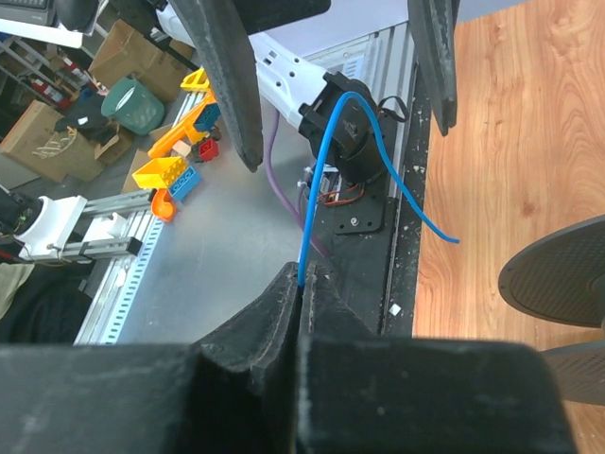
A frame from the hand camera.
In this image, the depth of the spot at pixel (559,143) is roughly 433 millimetres.
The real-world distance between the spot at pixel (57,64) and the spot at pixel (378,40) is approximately 4530 millimetres.
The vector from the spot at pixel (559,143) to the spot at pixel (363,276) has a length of 264 millimetres.
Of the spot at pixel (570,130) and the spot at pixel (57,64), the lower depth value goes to the spot at pixel (570,130).
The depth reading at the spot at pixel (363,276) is 484 millimetres.
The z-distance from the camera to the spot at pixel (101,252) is 812 millimetres.
